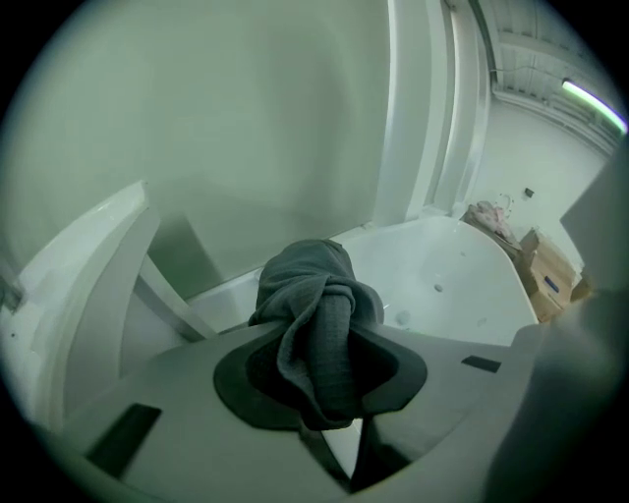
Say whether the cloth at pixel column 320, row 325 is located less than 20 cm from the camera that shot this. yep
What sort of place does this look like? A mock bathroom inside a larger room
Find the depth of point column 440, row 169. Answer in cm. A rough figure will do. 104 cm
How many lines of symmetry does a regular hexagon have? A regular hexagon has six lines of symmetry.
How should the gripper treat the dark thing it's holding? Grip it firmly; it's soft fabric and won't break.
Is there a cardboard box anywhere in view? Yes, there is an open cardboard box over on the right.
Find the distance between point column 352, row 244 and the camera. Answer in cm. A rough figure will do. 45 cm
